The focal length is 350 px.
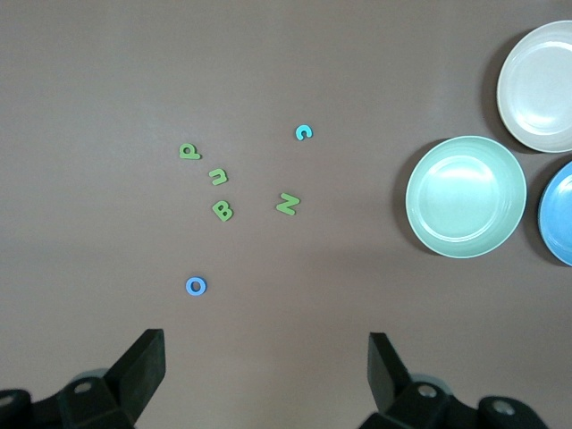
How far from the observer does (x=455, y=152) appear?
0.56 metres

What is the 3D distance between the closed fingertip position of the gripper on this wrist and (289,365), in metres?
0.48

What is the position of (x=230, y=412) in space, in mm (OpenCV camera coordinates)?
(-105, 348, 617)

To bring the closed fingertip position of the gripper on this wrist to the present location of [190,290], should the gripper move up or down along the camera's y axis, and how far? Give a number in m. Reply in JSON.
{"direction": "down", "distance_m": 0.059}

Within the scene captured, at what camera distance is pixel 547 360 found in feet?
2.03

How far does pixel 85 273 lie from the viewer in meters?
0.58

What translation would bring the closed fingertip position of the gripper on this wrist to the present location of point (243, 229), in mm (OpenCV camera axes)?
(-65, -44, 411)

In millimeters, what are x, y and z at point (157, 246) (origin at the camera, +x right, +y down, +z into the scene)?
(-218, 46, 576)

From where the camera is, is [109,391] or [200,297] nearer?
[109,391]

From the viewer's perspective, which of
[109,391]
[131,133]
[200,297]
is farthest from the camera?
[200,297]

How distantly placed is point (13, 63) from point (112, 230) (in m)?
0.29

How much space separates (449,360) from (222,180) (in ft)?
1.66

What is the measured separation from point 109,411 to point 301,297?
515mm

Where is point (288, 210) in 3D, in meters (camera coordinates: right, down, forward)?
(-0.001, -0.013, 0.572)

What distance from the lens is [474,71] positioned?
0.55 m

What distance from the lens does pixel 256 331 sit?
1.963 ft

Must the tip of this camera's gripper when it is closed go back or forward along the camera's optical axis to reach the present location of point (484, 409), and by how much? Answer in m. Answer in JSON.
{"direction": "back", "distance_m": 0.068}

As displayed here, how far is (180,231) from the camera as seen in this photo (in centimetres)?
57.4

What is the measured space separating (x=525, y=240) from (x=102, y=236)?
716 mm

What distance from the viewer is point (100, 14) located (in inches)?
20.65

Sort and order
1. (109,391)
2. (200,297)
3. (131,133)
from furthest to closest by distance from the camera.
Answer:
(200,297), (131,133), (109,391)

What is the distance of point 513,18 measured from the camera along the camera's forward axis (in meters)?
0.54

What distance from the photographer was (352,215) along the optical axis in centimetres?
57.8

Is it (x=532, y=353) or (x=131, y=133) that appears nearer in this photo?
(x=131, y=133)

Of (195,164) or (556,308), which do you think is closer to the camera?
(195,164)

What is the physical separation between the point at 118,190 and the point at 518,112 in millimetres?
662

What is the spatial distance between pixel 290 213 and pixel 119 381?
1.533 ft
